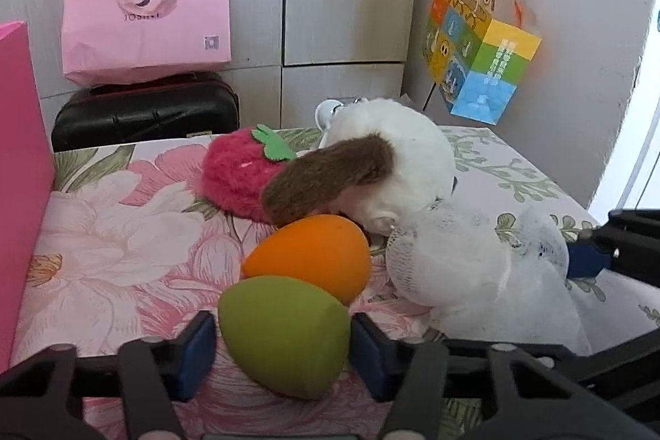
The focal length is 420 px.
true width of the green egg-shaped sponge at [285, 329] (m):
0.046
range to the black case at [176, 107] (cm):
68.9
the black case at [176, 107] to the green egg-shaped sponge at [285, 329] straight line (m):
0.634
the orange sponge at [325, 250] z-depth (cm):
15.8
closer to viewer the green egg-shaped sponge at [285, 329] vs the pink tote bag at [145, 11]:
green egg-shaped sponge
